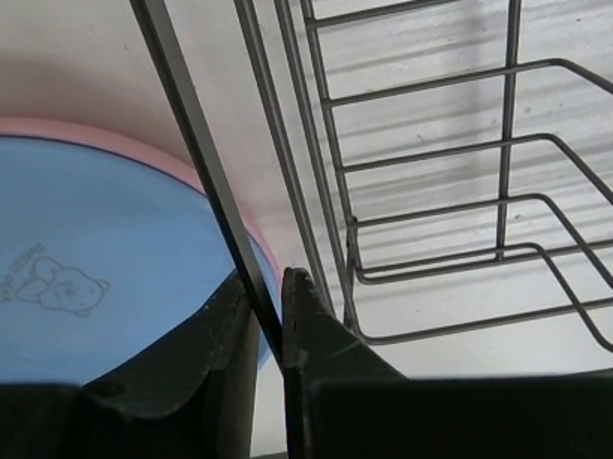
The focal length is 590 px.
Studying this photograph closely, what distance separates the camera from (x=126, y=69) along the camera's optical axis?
0.200m

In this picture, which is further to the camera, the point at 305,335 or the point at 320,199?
the point at 320,199

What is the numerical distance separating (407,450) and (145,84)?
0.195m

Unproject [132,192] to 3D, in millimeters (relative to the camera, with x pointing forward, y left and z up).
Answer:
(233, 70, 15)

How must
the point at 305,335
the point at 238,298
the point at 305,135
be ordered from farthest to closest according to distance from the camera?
1. the point at 305,135
2. the point at 238,298
3. the point at 305,335

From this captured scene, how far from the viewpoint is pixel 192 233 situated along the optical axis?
25.4cm

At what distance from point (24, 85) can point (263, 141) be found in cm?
8.8

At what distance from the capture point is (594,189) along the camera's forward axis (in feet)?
0.875

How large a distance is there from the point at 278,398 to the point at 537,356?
16.8 centimetres

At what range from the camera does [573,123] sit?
0.774ft

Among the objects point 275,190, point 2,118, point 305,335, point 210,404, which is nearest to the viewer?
point 210,404

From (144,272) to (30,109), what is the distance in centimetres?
9.4

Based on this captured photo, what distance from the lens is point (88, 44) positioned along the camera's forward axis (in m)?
0.192

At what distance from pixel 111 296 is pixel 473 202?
17.8 centimetres

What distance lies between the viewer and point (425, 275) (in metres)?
0.301

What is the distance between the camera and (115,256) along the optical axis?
26.2 cm

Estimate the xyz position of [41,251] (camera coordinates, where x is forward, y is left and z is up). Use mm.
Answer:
(255, 118, -10)

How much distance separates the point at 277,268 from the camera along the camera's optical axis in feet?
0.949

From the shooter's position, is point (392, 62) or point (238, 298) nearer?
point (238, 298)

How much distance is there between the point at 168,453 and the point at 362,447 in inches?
0.75

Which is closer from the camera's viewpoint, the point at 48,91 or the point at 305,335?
the point at 305,335

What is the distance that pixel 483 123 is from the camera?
23.1 cm

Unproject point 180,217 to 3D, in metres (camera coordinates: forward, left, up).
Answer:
(0.245, 0.053, 0.005)
